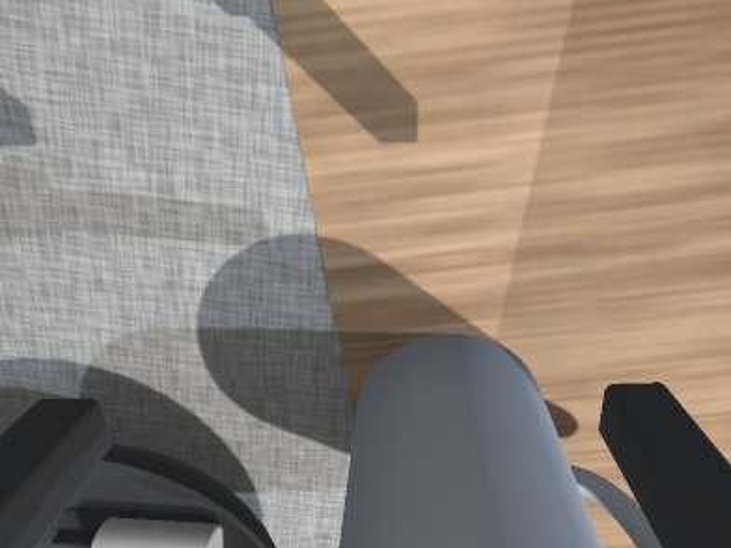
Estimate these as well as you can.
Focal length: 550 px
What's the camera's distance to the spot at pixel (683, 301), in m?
0.194
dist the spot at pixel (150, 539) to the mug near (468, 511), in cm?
16.3
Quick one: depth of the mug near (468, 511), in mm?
124
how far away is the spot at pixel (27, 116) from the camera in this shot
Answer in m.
0.188
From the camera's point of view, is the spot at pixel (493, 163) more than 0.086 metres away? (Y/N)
Y
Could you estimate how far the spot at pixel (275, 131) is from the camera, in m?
0.184
